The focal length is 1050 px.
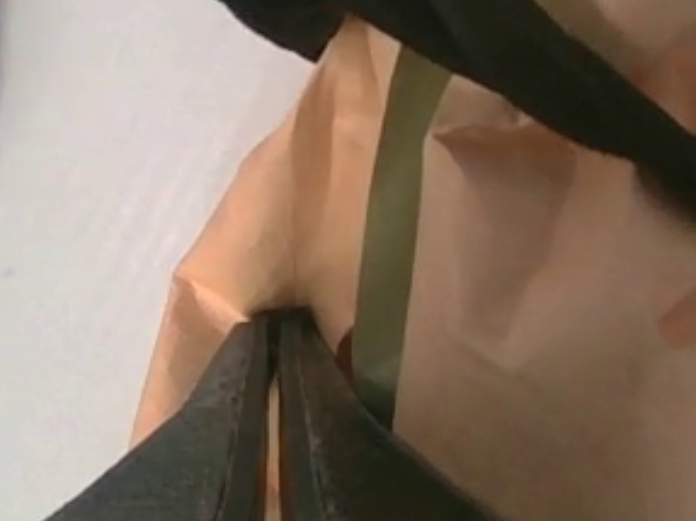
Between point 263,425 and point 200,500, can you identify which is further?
point 263,425

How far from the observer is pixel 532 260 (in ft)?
0.347

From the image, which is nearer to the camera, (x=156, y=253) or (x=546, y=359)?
(x=546, y=359)

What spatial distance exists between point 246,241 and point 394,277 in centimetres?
2.8

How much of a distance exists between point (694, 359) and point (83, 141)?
0.109 meters

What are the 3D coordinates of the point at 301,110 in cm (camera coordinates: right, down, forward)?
(-0.6, -1.9, 13.0)

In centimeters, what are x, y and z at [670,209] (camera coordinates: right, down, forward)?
(3.1, -0.5, 10.3)

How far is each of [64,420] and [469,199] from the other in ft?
0.343

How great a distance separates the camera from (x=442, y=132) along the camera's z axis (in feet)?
0.346

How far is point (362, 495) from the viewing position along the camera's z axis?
0.088m

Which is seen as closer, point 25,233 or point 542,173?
point 542,173

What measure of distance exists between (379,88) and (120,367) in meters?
0.078

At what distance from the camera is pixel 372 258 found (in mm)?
115

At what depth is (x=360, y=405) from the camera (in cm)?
11.1

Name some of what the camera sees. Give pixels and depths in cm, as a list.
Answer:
- paper (558, 347): 10.5 cm
- green strip (401, 165): 11.1 cm

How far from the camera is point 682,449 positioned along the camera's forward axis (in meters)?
0.106

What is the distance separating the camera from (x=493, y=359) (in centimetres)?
10.7

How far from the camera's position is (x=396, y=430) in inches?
4.36
